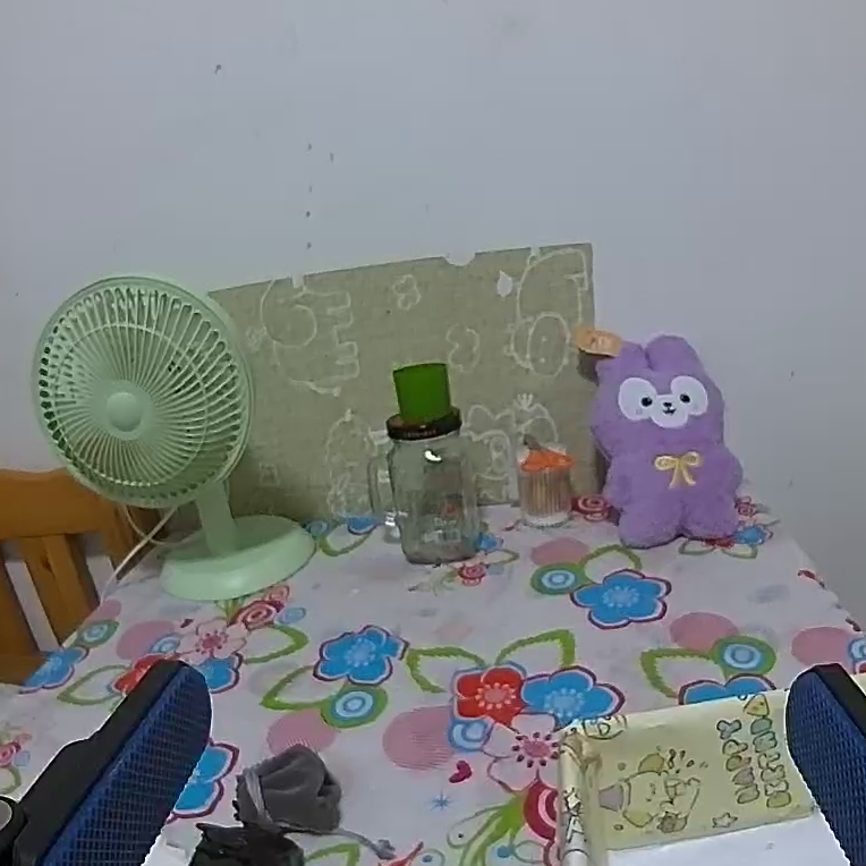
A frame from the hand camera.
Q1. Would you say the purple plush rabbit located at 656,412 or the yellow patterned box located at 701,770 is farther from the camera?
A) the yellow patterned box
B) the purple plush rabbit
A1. B

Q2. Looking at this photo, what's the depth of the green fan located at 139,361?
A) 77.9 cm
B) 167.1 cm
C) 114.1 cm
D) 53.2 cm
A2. D

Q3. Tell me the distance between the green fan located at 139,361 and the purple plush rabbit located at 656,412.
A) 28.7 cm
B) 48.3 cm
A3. B

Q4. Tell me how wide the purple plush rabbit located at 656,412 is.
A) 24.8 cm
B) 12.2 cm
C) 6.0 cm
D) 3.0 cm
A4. B

